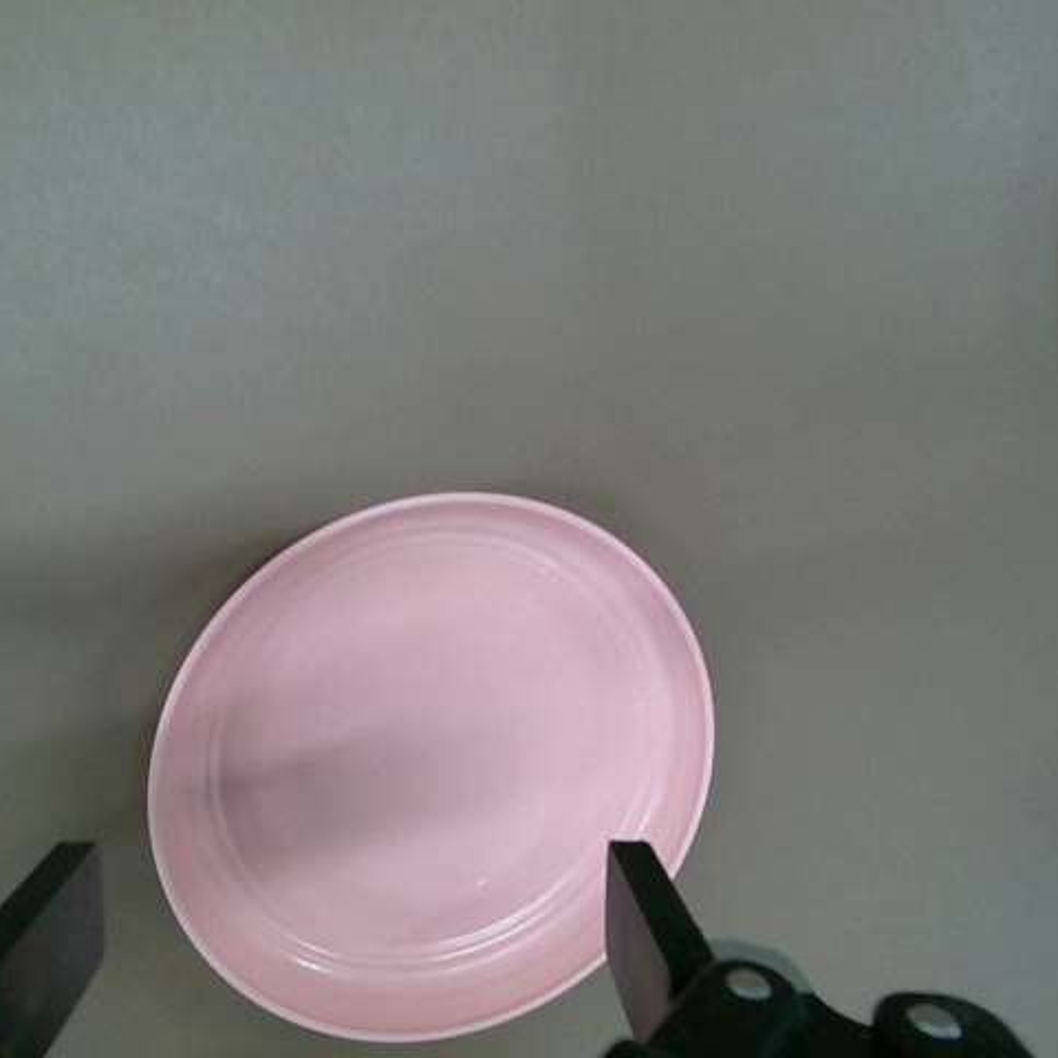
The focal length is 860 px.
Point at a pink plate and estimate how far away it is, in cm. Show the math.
Pixel: (450, 695)
Opposite edges: (246, 992), (608, 537)
Size in the image = √((608 - 246)² + (992 - 537)²) = 581 px
Physical size ≈ 19.5 cm
Depth = focal length × physical size / size in the image = 860 × 19.5 / 581 = 28.9 cm
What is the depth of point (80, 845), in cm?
14.6
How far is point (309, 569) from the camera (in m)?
0.281
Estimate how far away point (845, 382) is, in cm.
32.6
